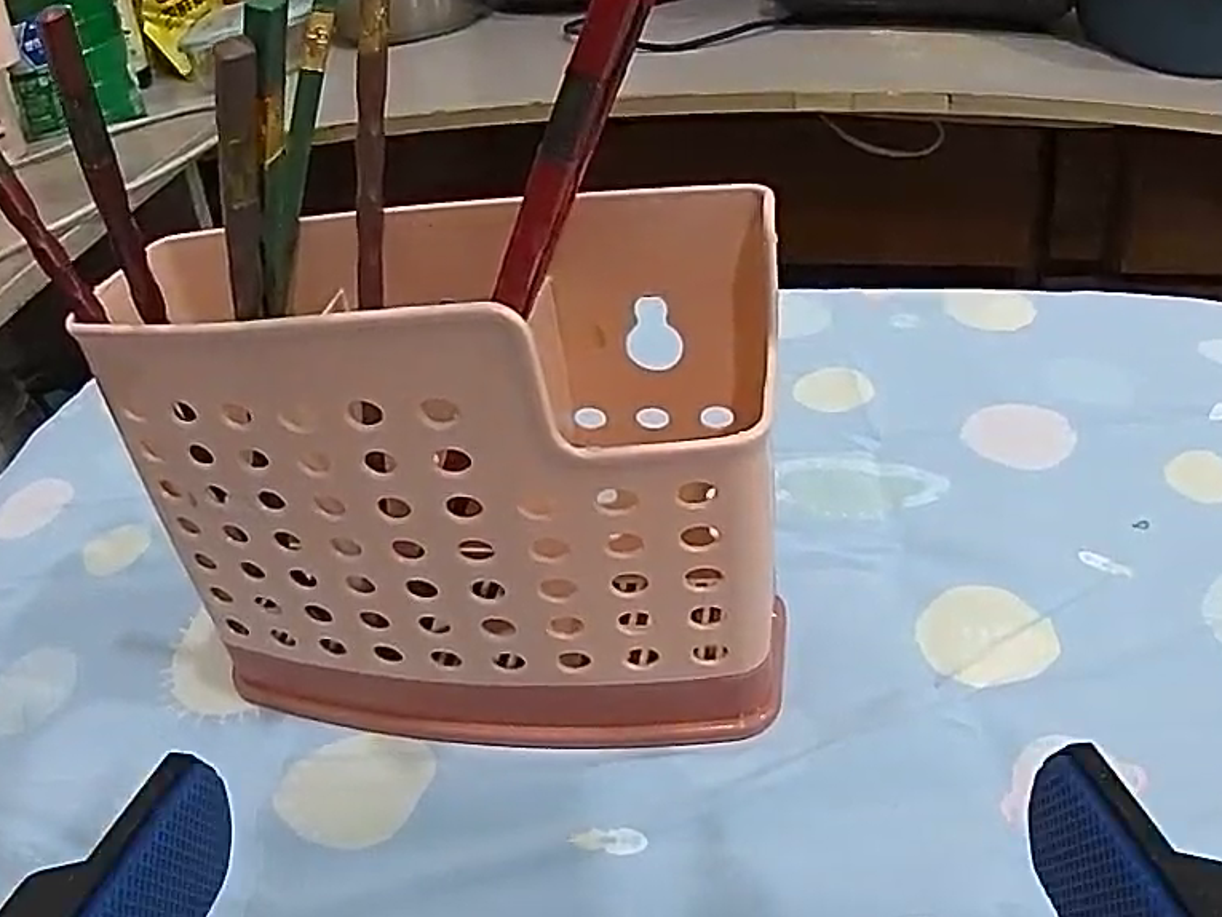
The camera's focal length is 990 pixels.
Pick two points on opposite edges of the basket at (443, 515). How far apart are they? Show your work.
Real span ~ 15.9 cm
Edges: (419, 208), (446, 741)
Span in pixels = sqrt((446 - 419)**2 + (741 - 208)**2) = 534 px
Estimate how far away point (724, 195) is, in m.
0.245
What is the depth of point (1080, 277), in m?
0.862
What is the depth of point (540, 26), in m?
0.927
